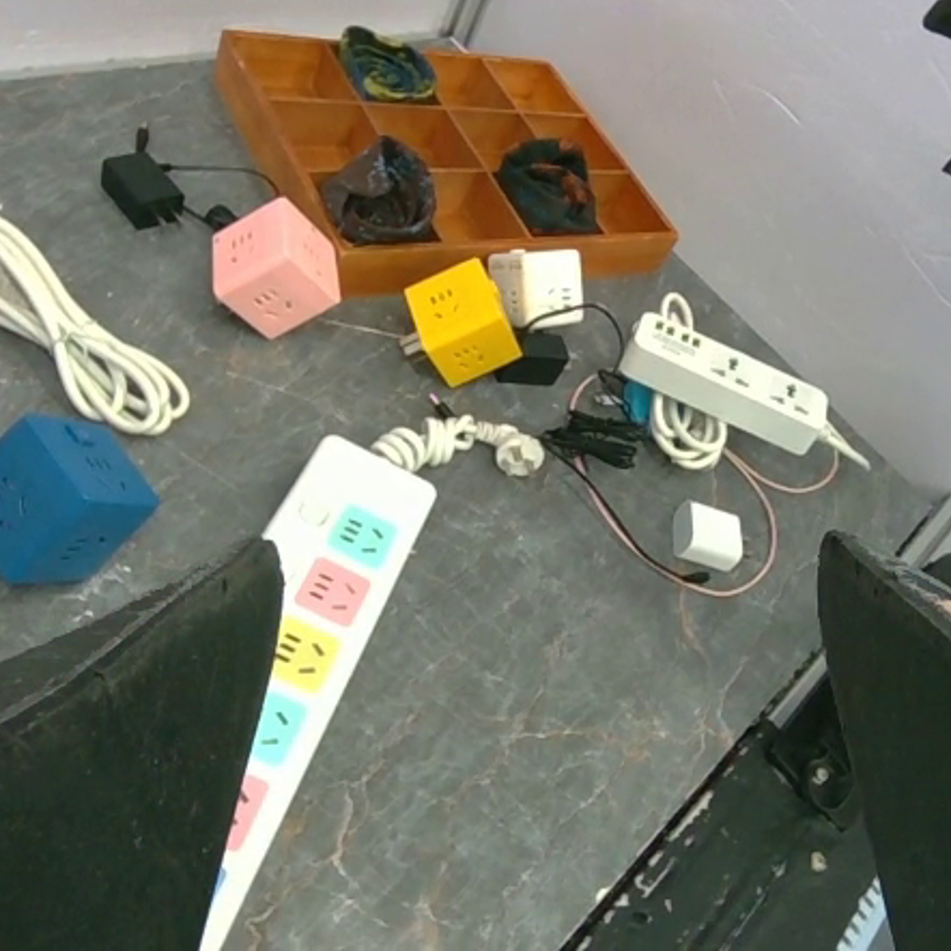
### Is it true that the blue cube at 50,500 is closer to the camera than the yellow cube at 457,310?
a: yes b: no
a

### Poking the white plug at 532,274 so it drifts toward the blue cube at 50,500: right or left side, as the camera sees it?
a: left b: right
b

### Would the white plug take up more of the picture if it were relocated to the blue cube at 50,500's position?
a: no b: yes
b

### Pick the item nearer the photo's right edge: the blue cube at 50,500 or the white plug?
a: the blue cube b: the white plug
b

